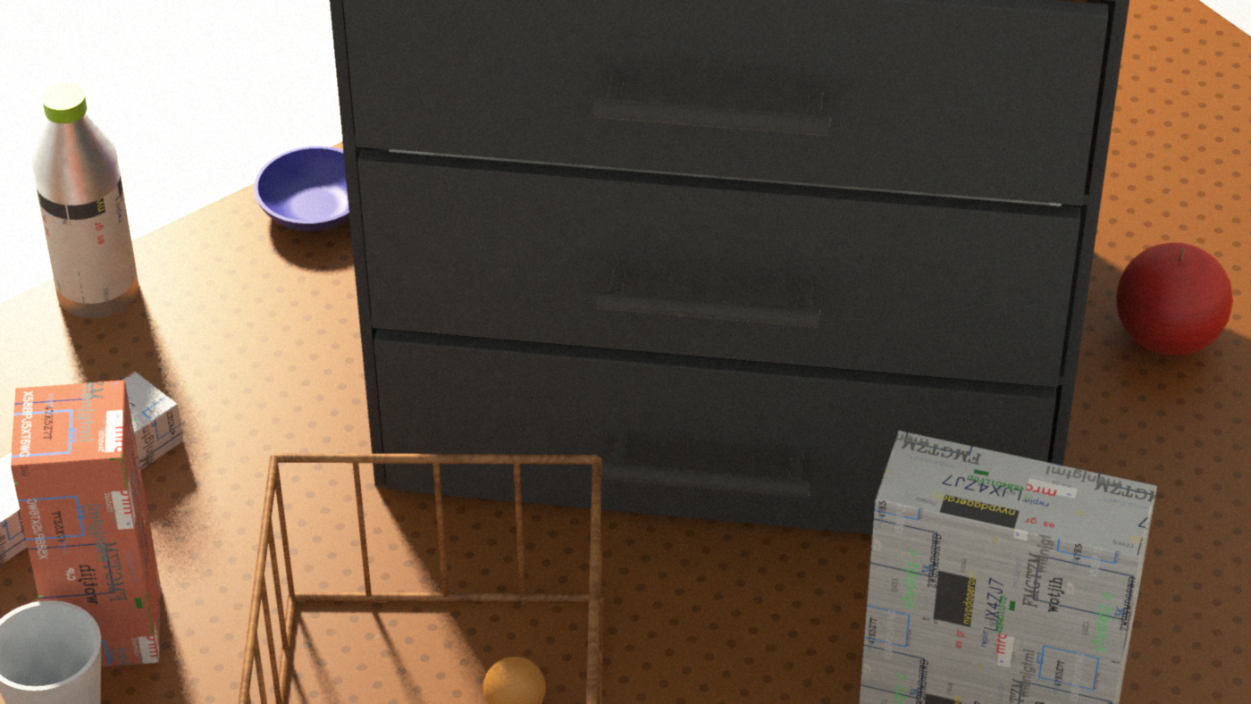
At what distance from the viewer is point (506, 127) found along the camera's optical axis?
181.5 centimetres

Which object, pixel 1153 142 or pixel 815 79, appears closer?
pixel 815 79

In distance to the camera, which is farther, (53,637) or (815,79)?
(53,637)

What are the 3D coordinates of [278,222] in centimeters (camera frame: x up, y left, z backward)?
(9.6, 25.8, -224.4)

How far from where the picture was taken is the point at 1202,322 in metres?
2.115

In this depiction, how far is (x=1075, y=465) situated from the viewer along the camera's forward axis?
2.086 m

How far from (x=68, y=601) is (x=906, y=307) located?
0.562m

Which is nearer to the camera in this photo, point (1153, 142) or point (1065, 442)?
point (1065, 442)

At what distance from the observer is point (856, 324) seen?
6.212 ft

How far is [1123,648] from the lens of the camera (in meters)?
1.811

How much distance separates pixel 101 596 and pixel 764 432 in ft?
1.442

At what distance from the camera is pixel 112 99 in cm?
371.4

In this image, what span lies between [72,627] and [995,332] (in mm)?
609

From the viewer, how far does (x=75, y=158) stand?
2097 millimetres

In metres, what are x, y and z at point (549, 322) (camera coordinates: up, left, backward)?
(0.019, 0.049, -1.927)

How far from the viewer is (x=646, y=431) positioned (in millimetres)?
1987

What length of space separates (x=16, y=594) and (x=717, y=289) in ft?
1.702

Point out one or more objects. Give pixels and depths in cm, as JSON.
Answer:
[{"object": "bowl", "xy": [305, 188], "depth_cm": 228.7}]
